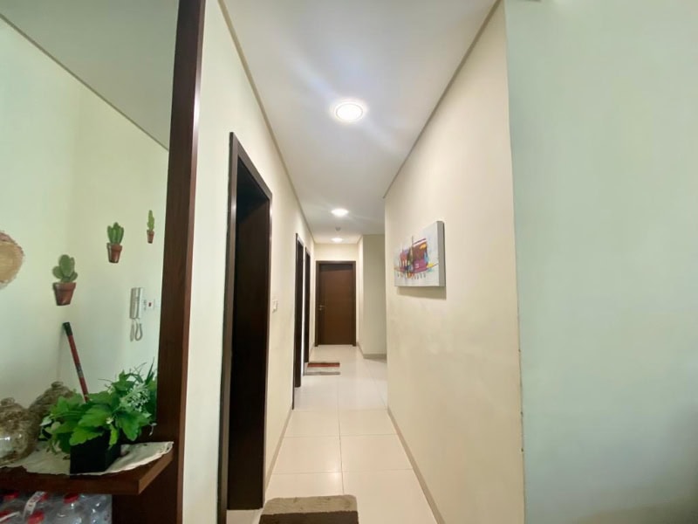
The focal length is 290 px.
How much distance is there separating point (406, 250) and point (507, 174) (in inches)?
53.2

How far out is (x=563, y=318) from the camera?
40.7 inches

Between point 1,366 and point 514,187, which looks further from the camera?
point 514,187

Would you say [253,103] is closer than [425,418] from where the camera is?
Yes

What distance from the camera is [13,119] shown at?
2.63 ft

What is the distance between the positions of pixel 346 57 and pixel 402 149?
1.06 meters

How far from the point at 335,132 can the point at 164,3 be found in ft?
4.08

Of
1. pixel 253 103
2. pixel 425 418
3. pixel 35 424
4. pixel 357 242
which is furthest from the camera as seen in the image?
pixel 357 242

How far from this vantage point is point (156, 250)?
0.92m

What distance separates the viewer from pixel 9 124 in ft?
2.59

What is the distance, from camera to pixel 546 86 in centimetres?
108

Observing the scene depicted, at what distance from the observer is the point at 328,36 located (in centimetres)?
127

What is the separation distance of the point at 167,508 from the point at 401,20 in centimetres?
183

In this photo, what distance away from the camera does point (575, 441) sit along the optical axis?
1016 mm

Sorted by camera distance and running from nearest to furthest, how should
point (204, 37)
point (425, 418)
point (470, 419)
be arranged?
point (204, 37) → point (470, 419) → point (425, 418)

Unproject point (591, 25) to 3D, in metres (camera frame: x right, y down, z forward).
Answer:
(0.93, -0.91, 1.12)

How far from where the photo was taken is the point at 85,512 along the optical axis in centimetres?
67

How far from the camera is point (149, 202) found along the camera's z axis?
985mm

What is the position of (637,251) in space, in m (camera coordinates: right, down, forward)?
(1.06, -0.04, 1.07)

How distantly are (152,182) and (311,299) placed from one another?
535 centimetres

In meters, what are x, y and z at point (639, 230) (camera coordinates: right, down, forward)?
(1.07, -0.11, 1.08)

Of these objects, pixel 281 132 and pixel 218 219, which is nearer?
pixel 218 219

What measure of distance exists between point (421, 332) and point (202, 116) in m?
1.79
